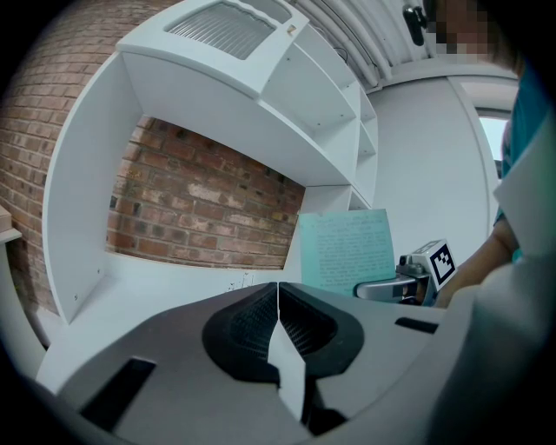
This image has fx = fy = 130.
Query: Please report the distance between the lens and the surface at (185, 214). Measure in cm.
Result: The surface at (185, 214) sits about 41.2 centimetres away.
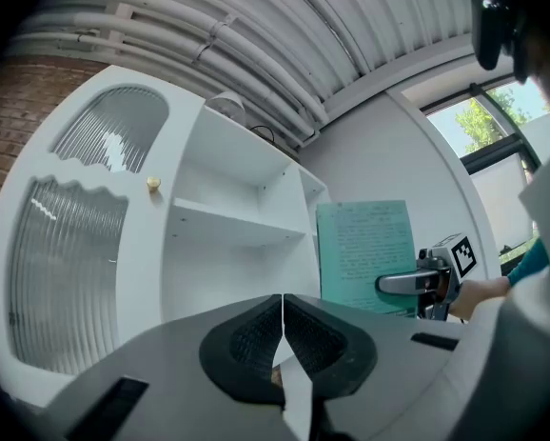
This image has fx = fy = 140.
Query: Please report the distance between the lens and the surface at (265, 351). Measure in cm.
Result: The surface at (265, 351) sits about 7.2 centimetres away.
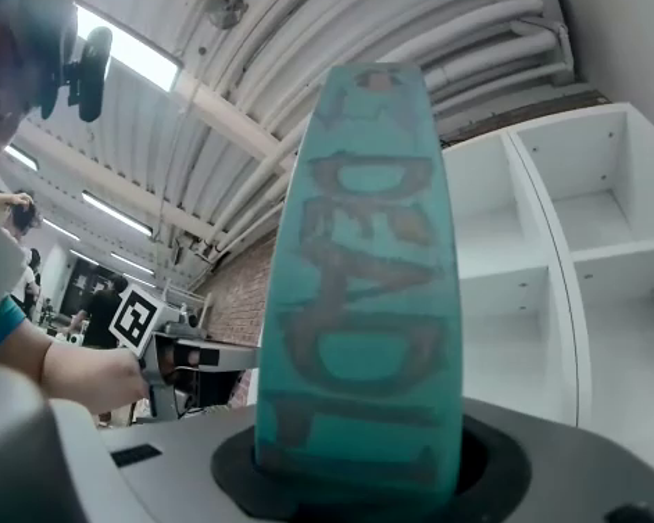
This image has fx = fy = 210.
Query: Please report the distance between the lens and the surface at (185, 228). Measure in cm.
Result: The surface at (185, 228) sits about 282.0 centimetres away.
